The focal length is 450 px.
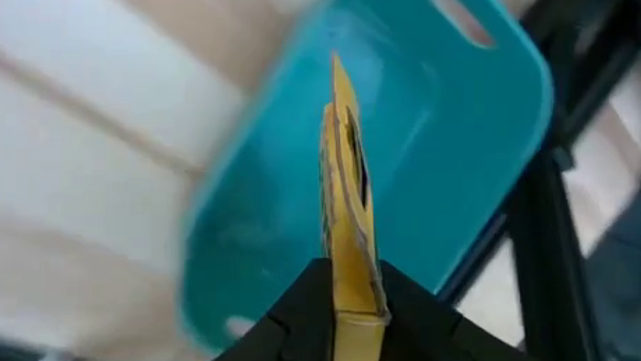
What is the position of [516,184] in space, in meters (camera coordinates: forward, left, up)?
(0.196, -0.084, -0.002)

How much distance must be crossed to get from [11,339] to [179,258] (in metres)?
0.076

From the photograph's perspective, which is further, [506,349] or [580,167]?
[580,167]

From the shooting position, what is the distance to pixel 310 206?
0.222 meters

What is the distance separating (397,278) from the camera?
9.2cm

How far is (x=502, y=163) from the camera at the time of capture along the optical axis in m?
0.196

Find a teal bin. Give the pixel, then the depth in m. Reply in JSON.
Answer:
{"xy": [446, 128], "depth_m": 0.218}

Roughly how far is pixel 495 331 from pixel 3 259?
1.005 ft

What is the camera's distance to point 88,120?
6.72 inches

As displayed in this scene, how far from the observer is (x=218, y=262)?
214 mm

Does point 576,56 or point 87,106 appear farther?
point 576,56

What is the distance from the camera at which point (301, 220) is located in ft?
0.733

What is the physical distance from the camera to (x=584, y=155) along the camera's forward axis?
30.0cm

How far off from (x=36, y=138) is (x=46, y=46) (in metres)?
0.034

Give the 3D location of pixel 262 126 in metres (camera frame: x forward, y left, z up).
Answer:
(0.199, 0.025, 0.023)

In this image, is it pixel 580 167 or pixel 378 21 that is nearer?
pixel 378 21

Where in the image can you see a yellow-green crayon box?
(340, 186)

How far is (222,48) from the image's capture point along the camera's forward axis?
0.601 feet

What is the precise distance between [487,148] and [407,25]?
0.063m
